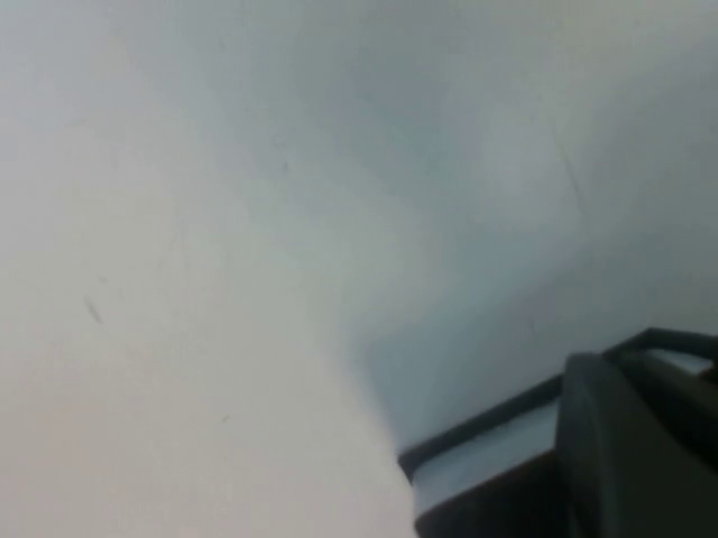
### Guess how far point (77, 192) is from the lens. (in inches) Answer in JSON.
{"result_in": 6.6}

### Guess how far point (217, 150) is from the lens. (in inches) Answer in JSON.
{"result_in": 6.5}

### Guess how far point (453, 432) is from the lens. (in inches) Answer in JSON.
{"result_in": 6.4}

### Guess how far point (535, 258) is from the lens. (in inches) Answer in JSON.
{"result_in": 6.3}

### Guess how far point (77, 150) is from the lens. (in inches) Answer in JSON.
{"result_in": 6.6}

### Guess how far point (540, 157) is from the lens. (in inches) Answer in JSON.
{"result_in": 6.4}

